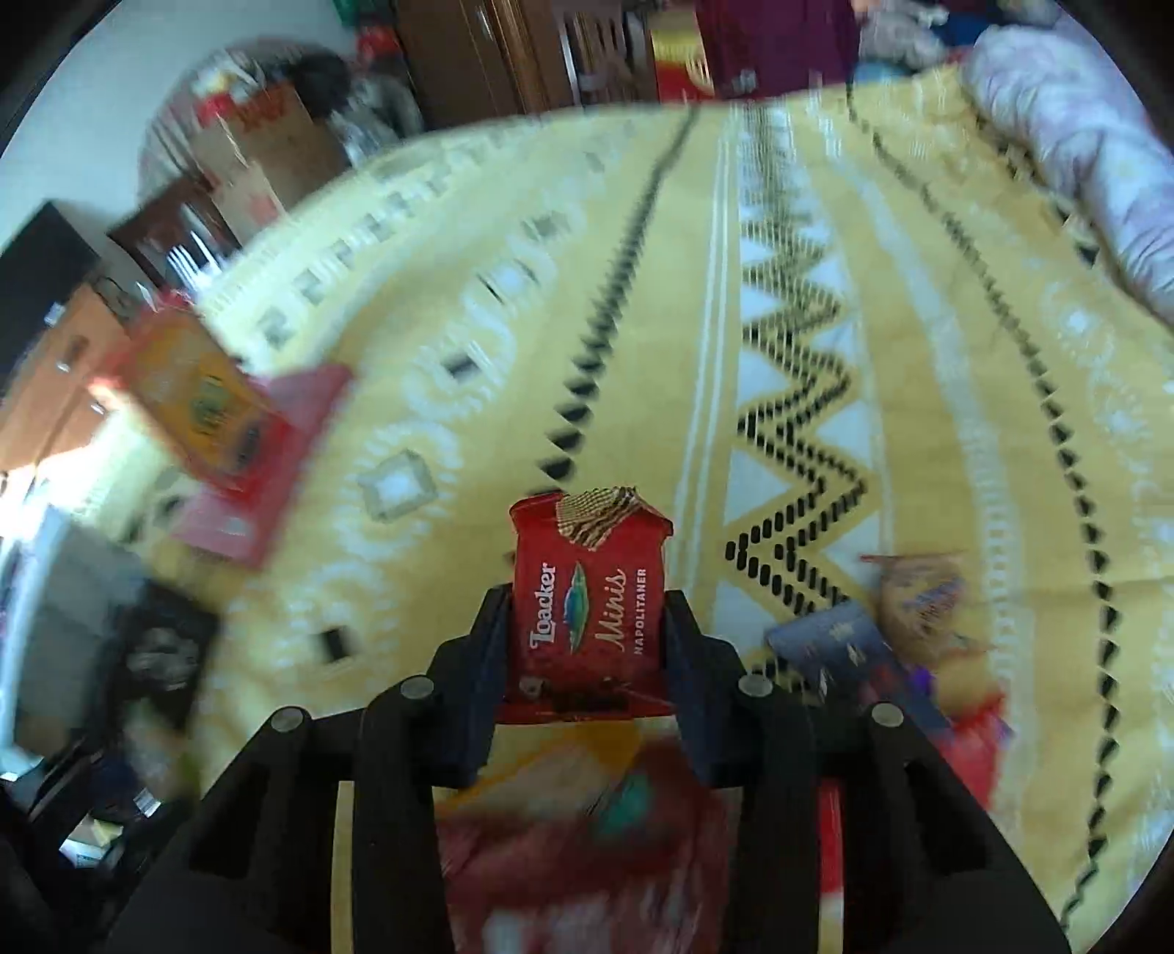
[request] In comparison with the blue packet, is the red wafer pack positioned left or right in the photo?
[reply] left
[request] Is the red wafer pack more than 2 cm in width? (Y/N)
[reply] Y
